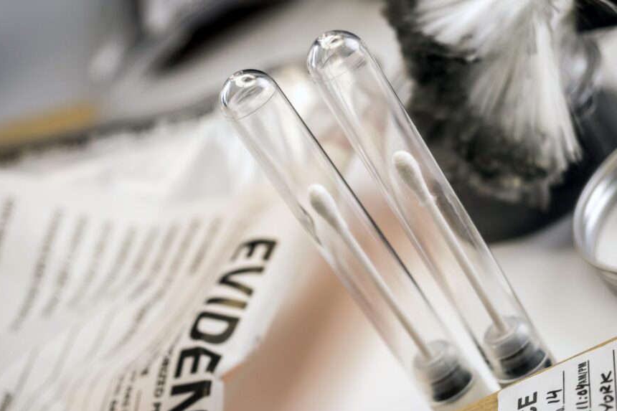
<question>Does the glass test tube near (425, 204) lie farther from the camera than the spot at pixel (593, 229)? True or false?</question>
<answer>false</answer>
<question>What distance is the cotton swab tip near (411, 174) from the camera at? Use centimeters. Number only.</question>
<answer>24.5</answer>
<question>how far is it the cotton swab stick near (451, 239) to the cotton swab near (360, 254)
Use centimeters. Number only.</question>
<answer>2.2</answer>
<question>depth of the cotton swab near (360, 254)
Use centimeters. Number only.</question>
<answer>25.6</answer>
